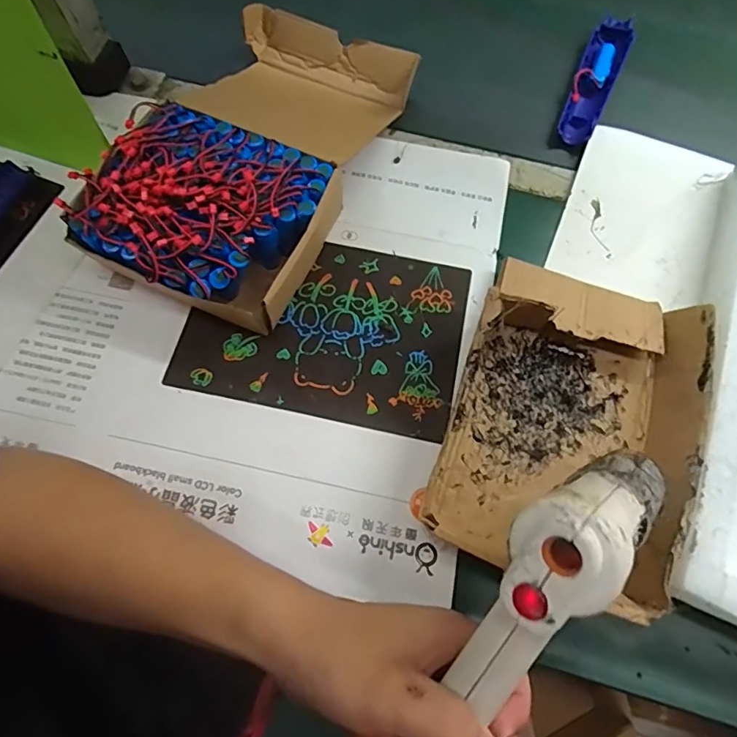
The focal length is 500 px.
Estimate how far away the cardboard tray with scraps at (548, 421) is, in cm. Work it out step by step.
Edges: (710, 305), (632, 623)
Physical size ≈ 22.2 cm
Apparent size = √((710 − 632)² + (623 − 305)²) = 327 px
Distance from the camera = focal length × physical size / apparent size = 500 × 22.2 / 327 = 33.9 cm
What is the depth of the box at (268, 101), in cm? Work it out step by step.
Edges: (334, 30), (176, 299)
Physical size ≈ 26.4 cm
Apparent size = √((334 − 176)² + (299 − 30)²) = 312 px
Distance from the camera = focal length × physical size / apparent size = 500 × 26.4 / 312 = 42.3 cm
